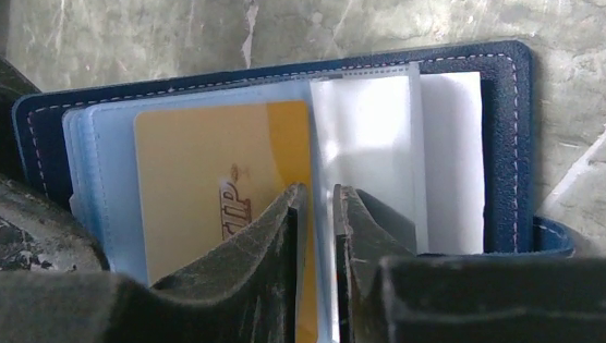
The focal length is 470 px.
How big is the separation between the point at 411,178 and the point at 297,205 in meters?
0.031

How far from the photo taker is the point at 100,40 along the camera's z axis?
26.9 centimetres

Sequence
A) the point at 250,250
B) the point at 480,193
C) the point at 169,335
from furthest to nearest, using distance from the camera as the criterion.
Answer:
the point at 480,193, the point at 250,250, the point at 169,335

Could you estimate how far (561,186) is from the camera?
10.7 cm

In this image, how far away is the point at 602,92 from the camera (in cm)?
9.6

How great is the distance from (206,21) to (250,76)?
0.202 ft

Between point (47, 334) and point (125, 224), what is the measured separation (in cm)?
9.3

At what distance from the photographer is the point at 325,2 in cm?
14.6

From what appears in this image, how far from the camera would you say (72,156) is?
0.117 metres

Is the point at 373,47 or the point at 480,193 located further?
the point at 373,47

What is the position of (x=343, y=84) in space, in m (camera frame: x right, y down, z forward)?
(0.012, -0.026, 0.137)

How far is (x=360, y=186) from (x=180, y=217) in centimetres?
4.9

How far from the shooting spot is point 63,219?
117mm

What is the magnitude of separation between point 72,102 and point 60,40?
0.227m

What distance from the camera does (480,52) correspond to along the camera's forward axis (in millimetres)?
112

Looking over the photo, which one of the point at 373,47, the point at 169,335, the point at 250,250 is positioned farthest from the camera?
the point at 373,47

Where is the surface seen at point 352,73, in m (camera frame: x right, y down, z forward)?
(0.015, -0.030, 0.140)

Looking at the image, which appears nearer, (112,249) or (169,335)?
(169,335)

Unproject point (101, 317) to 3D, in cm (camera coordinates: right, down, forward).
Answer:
(-1.4, 1.0, 3.4)

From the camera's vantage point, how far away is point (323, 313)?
0.502 feet

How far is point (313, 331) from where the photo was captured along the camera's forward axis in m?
0.151

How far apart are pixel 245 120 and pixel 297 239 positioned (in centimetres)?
3.5

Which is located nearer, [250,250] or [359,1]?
[250,250]
